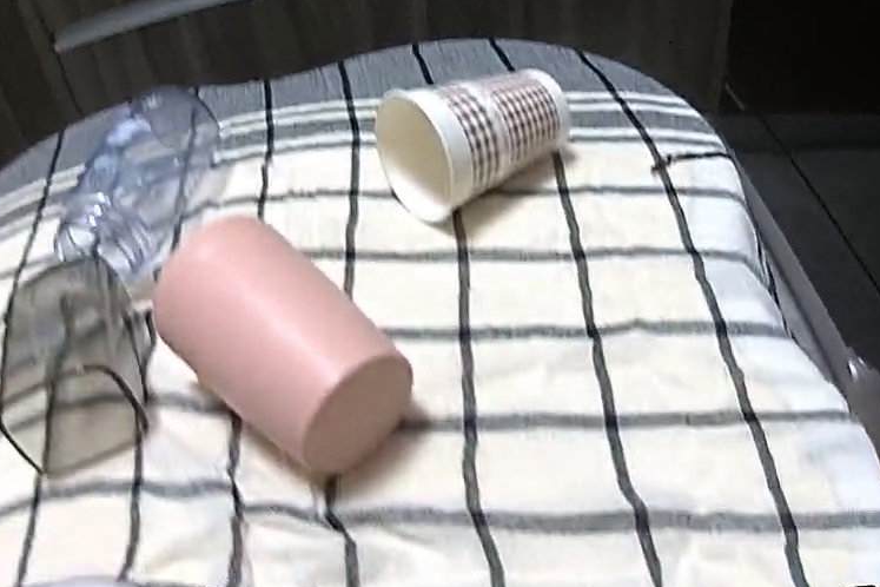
From the camera's point of view, which is nearer: the cloth or the patterned paper cup at 470,136?
A. the patterned paper cup
B. the cloth
Answer: B.
Camera-to-pink cup at 282,336 range?
A. 512 millimetres
B. 263 millimetres
Answer: B.
Estimate the physical length of the patterned paper cup at 470,136 from the picture.
A. 108 millimetres
B. 66 millimetres
Answer: A.
